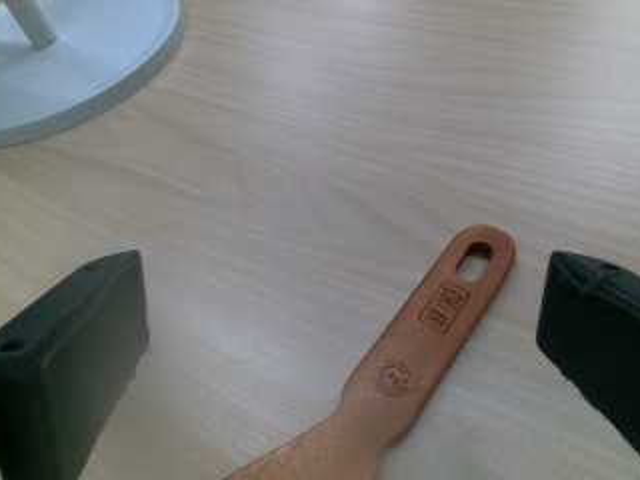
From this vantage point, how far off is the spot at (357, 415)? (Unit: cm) 13.9 centimetres
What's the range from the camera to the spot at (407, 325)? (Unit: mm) 154 millimetres
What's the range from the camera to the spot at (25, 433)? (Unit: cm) 5.8 centimetres
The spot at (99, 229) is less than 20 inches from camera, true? yes
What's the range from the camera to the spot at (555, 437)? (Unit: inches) 5.4 inches
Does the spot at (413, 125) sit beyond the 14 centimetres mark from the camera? yes
